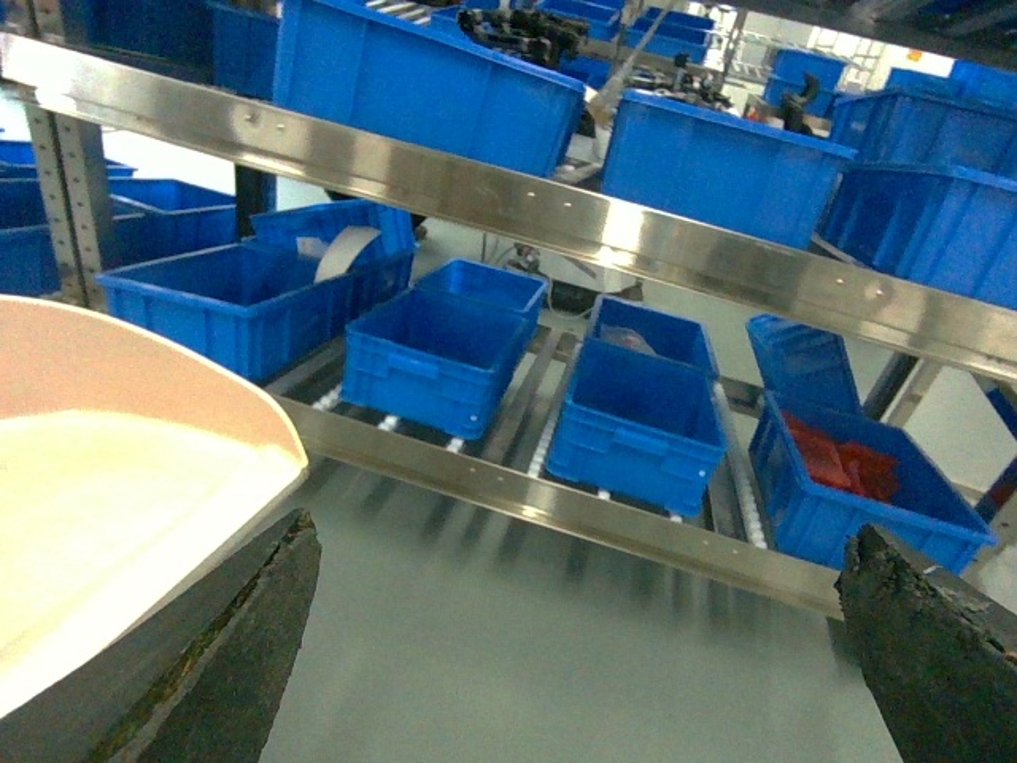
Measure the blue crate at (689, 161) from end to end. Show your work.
True size: about 32.1 cm
Endpoints: (613, 141), (826, 198)
Size in the image = sqrt((826 - 613)^2 + (198 - 141)^2) = 220 px
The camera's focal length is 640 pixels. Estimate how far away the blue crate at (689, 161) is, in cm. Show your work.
Distance from the camera = focal length * true size / size in the image = 640 * 32.1 / 220 = 93.4 cm
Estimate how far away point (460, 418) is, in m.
1.323
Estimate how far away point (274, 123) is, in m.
0.982
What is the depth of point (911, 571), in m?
0.083
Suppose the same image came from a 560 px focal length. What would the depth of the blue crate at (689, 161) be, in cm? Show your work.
Distance from the camera = focal length * true size / size in the image = 560 * 32.1 / 220 = 81.7 cm
